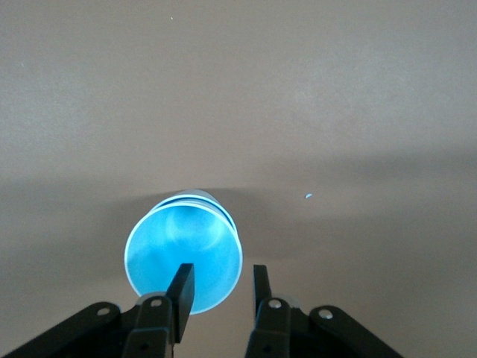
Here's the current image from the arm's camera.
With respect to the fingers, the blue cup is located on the left.
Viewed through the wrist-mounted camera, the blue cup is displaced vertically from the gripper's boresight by 0.5cm up.
